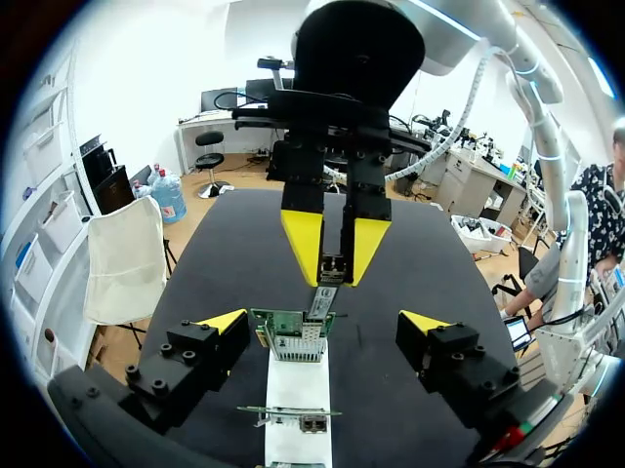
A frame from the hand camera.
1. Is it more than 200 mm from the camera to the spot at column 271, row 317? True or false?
False
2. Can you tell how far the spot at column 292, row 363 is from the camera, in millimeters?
232
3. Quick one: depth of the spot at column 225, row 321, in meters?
0.086
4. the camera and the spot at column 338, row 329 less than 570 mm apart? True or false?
True
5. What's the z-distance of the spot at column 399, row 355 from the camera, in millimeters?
257
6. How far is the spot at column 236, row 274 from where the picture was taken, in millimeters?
342
